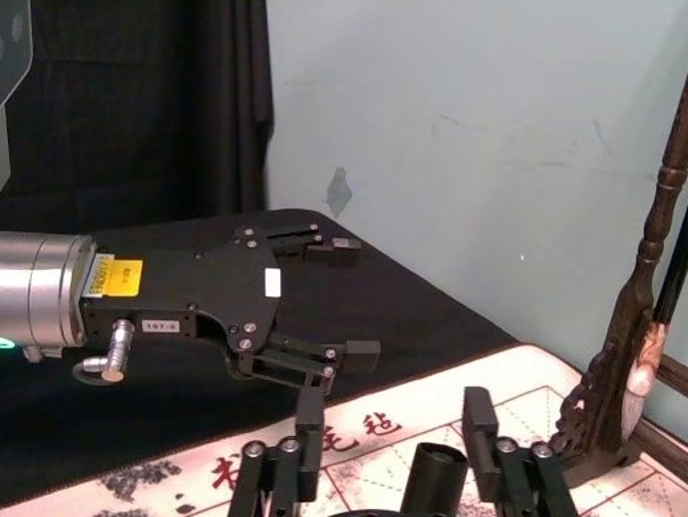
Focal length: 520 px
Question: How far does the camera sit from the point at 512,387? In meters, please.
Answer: 0.414 m.

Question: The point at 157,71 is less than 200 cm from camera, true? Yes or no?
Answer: yes

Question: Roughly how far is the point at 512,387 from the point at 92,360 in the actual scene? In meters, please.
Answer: My estimate is 0.304 m.

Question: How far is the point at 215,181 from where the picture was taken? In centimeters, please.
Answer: Approximately 92.7 cm.

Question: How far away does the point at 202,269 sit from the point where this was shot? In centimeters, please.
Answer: Depth: 29.2 cm.

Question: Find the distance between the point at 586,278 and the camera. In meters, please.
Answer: Looks like 0.431 m.

